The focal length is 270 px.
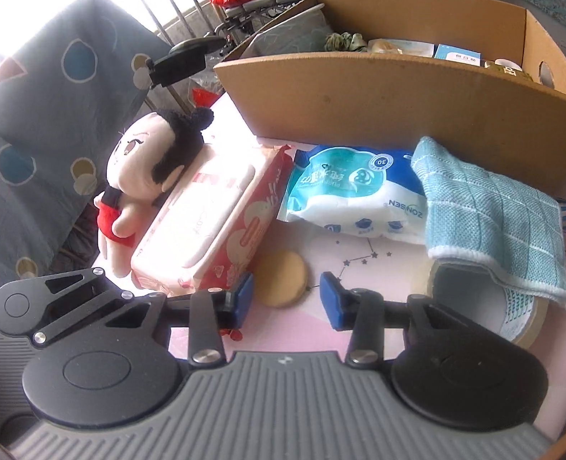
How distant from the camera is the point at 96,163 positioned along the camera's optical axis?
3.502ft

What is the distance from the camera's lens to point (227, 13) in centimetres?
91.2

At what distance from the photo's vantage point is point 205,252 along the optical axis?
0.752 ft

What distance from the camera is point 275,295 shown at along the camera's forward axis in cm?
24.3

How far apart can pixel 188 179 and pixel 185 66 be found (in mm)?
793

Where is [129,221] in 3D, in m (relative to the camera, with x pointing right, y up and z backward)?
(-0.175, 0.008, -0.272)

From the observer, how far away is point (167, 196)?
302 mm

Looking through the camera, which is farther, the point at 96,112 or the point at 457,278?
the point at 96,112

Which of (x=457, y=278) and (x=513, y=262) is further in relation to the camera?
(x=457, y=278)

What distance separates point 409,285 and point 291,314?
0.107 meters

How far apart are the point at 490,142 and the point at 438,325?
0.740ft

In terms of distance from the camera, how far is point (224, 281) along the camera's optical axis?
0.762 ft

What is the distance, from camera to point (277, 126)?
35.0cm

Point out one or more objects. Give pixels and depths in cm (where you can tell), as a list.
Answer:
- light-blue cloth (489, 218): 12.3 cm
- pink wipes pack (209, 218): 24.5 cm
- open cardboard box (389, 100): 22.4 cm
- round tan puff (281, 279): 24.9 cm
- blue-and-white wipes pack (349, 189): 20.8 cm
- tape roll (503, 312)

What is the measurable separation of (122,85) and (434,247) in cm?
145.4

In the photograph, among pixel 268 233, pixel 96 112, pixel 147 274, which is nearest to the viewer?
pixel 147 274

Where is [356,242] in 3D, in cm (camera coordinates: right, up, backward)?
(6.9, -1.2, -24.5)

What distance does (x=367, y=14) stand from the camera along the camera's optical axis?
0.352 meters
